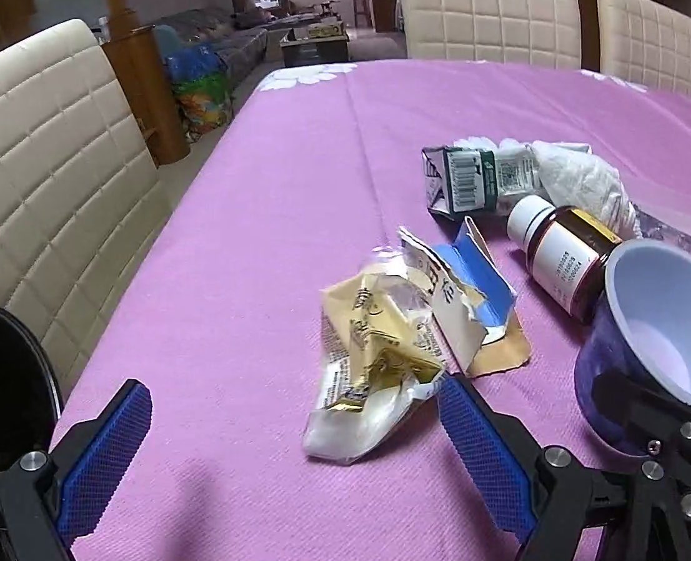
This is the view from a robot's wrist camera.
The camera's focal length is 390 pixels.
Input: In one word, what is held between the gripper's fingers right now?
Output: Nothing
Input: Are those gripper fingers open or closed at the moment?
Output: The gripper is open, with its two fingers spread wide apart.
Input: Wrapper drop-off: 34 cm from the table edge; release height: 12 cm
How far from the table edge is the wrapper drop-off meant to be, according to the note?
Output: The wrapper drop-off is 34 cm from the table edge.
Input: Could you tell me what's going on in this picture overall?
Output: A robot-style gripper with blue textured pads reaches over a table covered in a pinkish-purple cloth. On the table are a crumpled gold and clear wrapper, torn packaging, a small box, a brown bottle with a white cap and a cup. Cream quilted chairs stand around the table, with a living area behind.
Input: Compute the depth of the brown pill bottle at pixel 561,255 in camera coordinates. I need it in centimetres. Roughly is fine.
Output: 16
